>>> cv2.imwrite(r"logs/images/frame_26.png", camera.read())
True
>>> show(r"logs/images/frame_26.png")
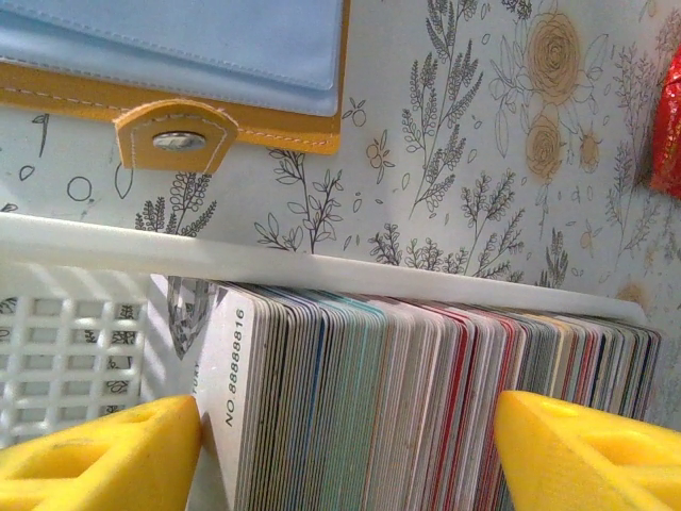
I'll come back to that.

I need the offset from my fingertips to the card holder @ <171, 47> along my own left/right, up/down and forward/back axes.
Left by 4.5 cm, then up by 7.5 cm, then forward by 5.0 cm.
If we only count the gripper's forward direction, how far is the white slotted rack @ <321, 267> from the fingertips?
Around 2.2 cm.
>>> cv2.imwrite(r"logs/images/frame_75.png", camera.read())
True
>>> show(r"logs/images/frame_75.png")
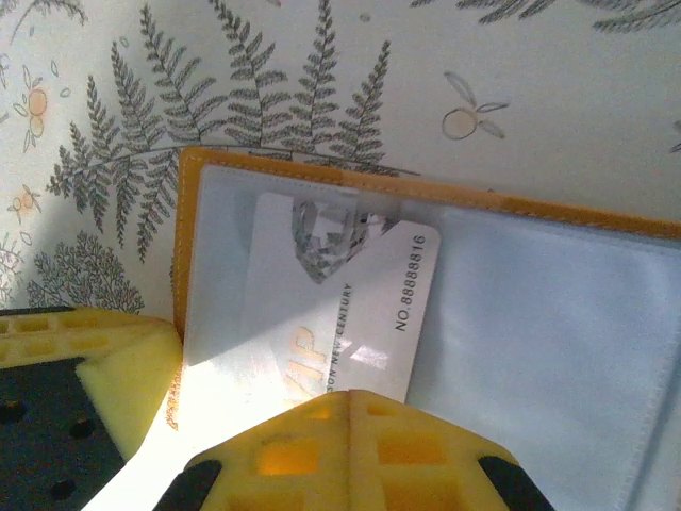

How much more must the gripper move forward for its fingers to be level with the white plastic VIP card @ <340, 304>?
Around 2.9 cm.
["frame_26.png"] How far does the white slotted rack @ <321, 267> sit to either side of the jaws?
Left by 0.7 cm.
